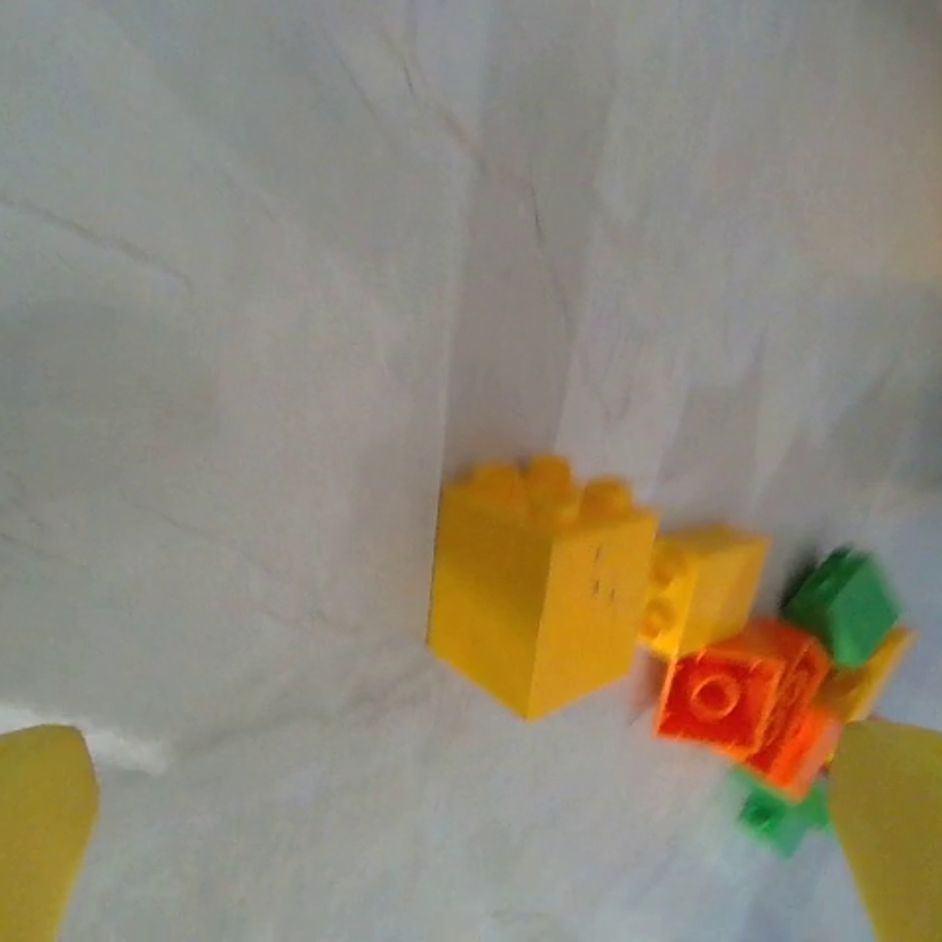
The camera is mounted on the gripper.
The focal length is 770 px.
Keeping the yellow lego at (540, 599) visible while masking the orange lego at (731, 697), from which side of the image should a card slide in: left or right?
Right.
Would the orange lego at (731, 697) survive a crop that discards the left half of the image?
Yes.
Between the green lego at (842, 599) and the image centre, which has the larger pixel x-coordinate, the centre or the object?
The object.
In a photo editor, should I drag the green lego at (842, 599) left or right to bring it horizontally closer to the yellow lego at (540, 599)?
Left.
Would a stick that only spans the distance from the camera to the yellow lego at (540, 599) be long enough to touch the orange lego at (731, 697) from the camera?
No.
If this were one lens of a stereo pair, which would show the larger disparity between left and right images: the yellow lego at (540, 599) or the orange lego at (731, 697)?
The yellow lego.
